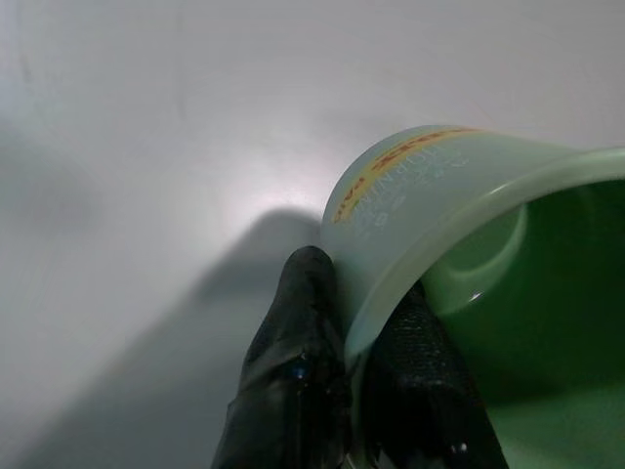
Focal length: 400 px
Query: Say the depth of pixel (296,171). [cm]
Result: 16.6 cm, roughly.
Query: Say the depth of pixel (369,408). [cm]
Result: 6.5 cm, roughly.
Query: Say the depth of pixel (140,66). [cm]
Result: 15.7 cm, roughly.
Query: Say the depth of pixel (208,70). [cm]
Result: 15.9 cm, roughly.
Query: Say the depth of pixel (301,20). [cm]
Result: 17.3 cm, roughly.
